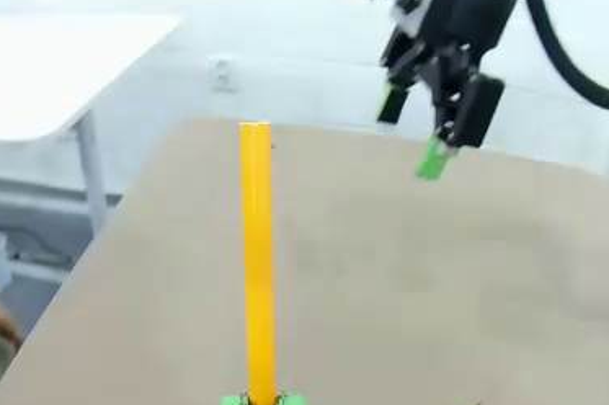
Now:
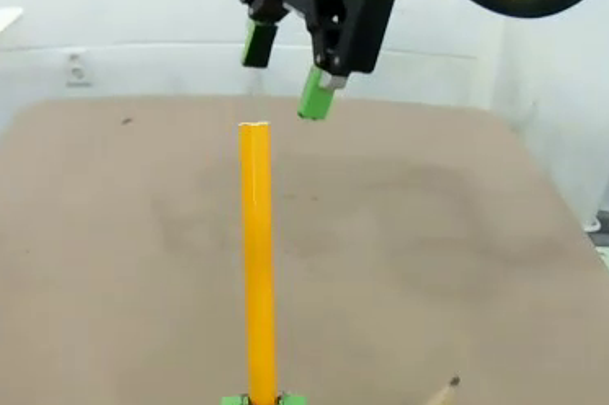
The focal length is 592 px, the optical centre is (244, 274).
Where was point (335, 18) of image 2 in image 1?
[455, 97]
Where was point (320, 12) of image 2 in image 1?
[444, 90]
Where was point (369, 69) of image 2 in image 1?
[478, 144]
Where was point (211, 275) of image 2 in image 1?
[328, 294]
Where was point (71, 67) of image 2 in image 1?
[218, 73]
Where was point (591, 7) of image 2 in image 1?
out of view
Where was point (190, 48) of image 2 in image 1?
[330, 68]
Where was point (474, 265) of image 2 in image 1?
[548, 315]
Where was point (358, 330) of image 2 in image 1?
[440, 357]
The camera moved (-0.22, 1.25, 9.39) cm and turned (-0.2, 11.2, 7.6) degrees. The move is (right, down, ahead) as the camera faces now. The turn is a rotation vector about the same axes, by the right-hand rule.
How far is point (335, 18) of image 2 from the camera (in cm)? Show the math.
Match in image 1: (455, 97)
Lens distortion: too large to triangulate
Depth ≈ 36.1 cm
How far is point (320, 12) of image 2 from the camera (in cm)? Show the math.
Match in image 1: (444, 90)
Lens distortion: too large to triangulate
Depth ≈ 36.2 cm
